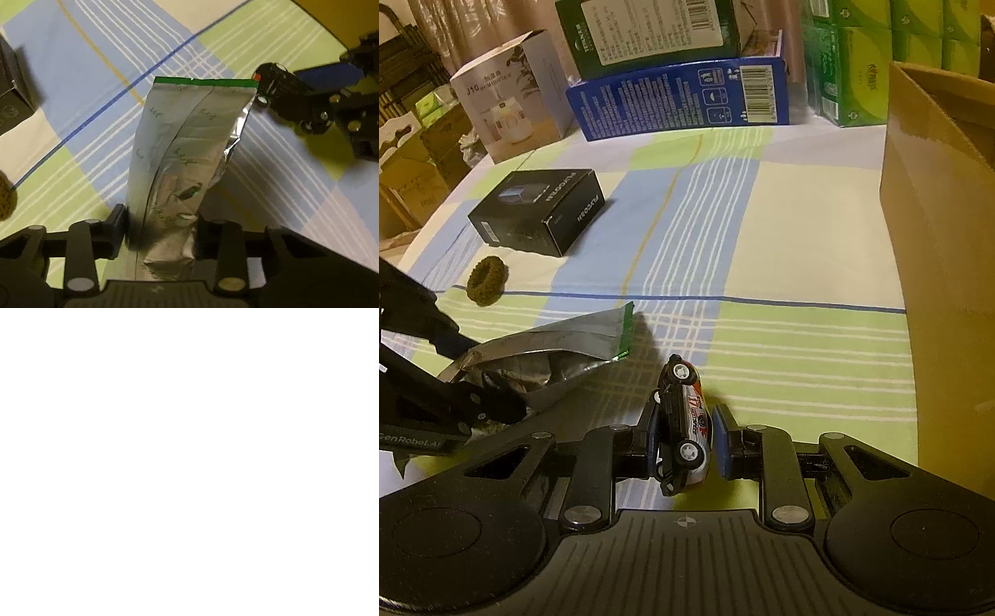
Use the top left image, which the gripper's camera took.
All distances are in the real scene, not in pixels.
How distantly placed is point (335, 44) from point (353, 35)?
0.080 feet

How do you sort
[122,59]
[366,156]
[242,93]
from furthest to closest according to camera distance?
[122,59]
[242,93]
[366,156]

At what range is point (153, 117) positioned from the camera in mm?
153

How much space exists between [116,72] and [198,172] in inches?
5.10

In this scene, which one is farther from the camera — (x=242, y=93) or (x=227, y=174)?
(x=227, y=174)

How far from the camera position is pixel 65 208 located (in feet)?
0.579

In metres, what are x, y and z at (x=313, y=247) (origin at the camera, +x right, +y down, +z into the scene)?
(0.045, 0.033, 0.081)

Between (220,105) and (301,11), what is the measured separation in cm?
19.4

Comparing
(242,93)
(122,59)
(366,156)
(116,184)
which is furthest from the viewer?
(122,59)

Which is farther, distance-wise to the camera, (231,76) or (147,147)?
(231,76)

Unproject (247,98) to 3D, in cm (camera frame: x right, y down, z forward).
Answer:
(3.2, -3.0, 13.7)

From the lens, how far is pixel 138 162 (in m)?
0.140

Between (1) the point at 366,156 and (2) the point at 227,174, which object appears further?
(2) the point at 227,174

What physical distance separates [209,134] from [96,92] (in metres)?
0.117

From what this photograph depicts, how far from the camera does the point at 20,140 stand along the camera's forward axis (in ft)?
0.604

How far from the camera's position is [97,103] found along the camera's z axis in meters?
0.196

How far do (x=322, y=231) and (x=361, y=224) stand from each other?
44 mm

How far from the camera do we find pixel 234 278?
6.5cm

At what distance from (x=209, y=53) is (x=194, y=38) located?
0.020 meters

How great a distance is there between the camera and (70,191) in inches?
7.07

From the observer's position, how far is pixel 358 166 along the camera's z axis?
0.644ft

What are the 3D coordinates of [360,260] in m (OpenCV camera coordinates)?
(0.153, 0.092, 0.178)

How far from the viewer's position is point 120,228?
0.114 m
